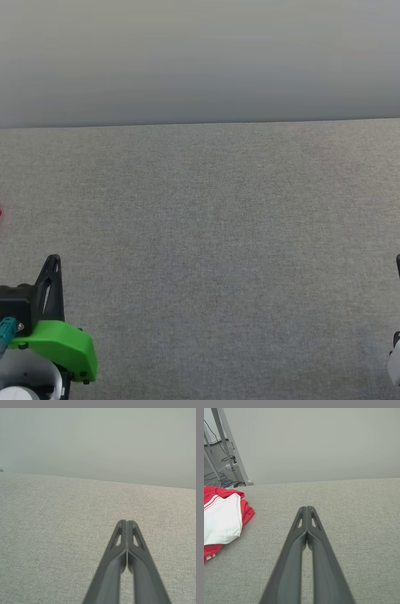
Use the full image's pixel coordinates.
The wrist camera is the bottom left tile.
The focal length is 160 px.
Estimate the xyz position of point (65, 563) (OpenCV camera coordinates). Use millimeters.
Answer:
(-48, 85, 244)

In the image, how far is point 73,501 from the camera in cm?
37.1

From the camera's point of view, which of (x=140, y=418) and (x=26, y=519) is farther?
(x=140, y=418)

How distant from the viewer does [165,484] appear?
2.029 ft

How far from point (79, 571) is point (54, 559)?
0.146ft

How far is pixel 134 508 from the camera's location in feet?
1.115

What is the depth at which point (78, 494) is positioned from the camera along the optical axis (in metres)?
0.396

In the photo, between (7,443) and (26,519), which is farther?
(7,443)

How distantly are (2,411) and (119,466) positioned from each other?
501mm

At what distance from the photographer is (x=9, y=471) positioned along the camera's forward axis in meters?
0.864

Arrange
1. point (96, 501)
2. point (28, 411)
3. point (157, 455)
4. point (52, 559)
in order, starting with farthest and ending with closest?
point (28, 411) → point (157, 455) → point (96, 501) → point (52, 559)

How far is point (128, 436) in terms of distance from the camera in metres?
0.563

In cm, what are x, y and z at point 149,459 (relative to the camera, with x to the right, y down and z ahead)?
(19.0, -17.4, 58.3)

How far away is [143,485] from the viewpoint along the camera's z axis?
448 mm

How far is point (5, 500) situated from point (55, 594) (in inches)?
10.33

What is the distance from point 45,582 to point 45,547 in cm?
5.9

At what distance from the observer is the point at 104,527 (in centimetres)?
29.8

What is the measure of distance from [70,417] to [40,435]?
0.161 metres

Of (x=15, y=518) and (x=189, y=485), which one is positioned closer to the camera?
(x=15, y=518)

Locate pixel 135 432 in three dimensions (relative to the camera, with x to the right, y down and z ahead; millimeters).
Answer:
(129, -253, 546)

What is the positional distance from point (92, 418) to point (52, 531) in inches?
17.59

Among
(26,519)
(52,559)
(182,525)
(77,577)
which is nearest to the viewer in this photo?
(77,577)

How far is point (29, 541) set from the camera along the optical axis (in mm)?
284
